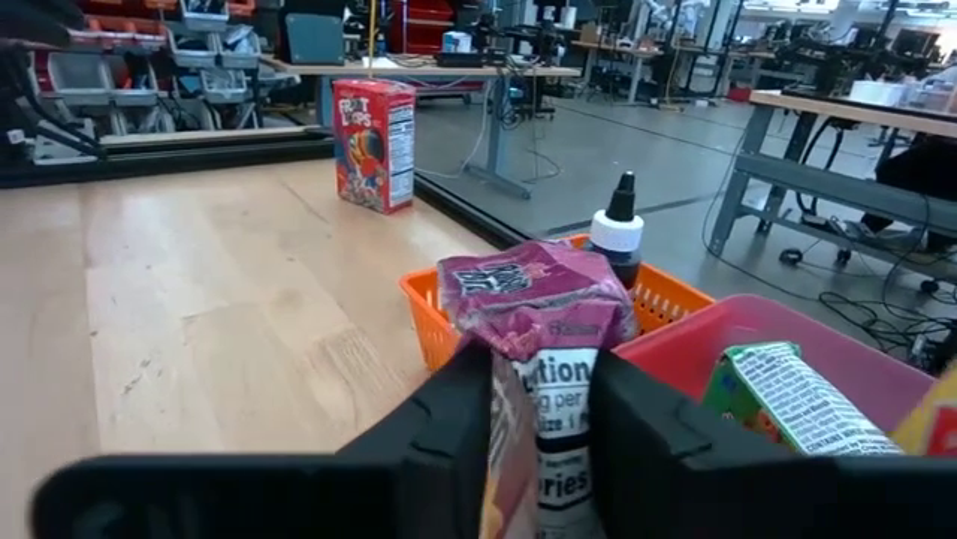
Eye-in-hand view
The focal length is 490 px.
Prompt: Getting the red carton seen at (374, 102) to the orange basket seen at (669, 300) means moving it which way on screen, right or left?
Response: right

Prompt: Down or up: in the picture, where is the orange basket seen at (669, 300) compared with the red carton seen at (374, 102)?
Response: down

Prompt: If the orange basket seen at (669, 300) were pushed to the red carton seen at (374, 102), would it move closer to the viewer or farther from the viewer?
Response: farther

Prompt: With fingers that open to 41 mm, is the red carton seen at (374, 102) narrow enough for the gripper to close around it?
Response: No.

